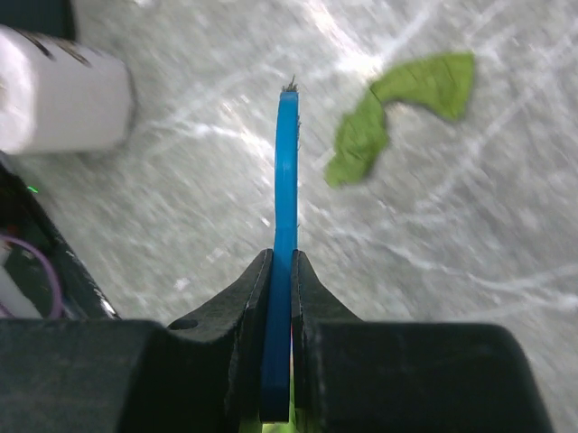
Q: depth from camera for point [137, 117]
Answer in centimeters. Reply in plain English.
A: Relative to the camera, point [137, 117] sits at a depth of 40.8 centimeters.
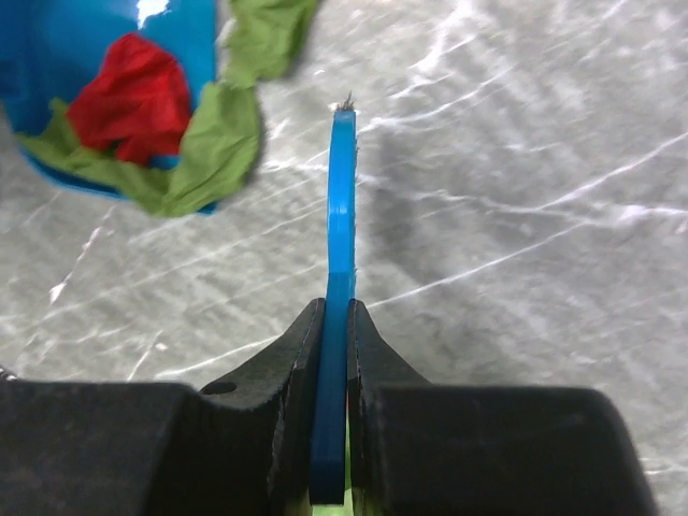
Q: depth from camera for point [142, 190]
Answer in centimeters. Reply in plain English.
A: Relative to the camera, point [142, 190] sits at a depth of 24.4 centimeters.
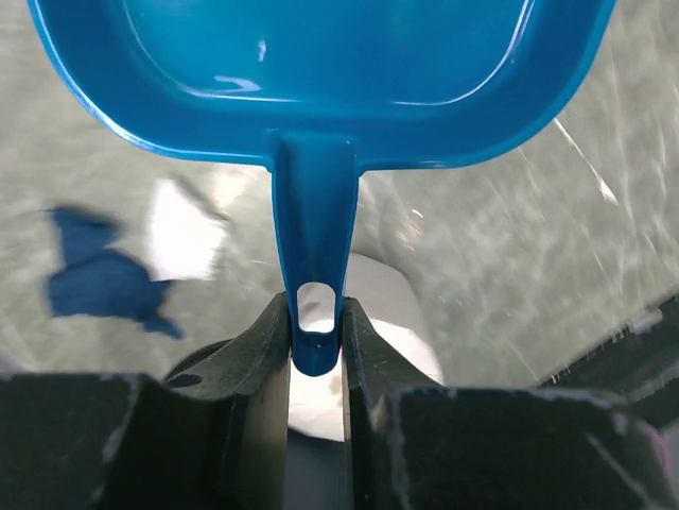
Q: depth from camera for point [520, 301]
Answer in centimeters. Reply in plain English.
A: Relative to the camera, point [520, 301] sits at a depth of 36.5 centimeters.
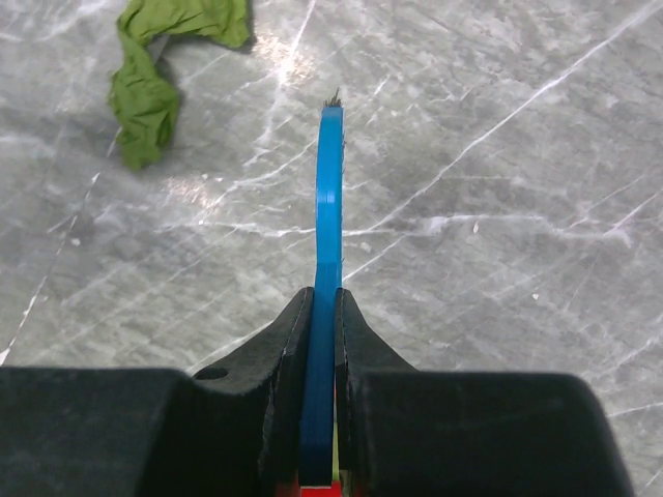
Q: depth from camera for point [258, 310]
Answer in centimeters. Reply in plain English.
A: Relative to the camera, point [258, 310] sits at a depth of 33.5 centimeters.
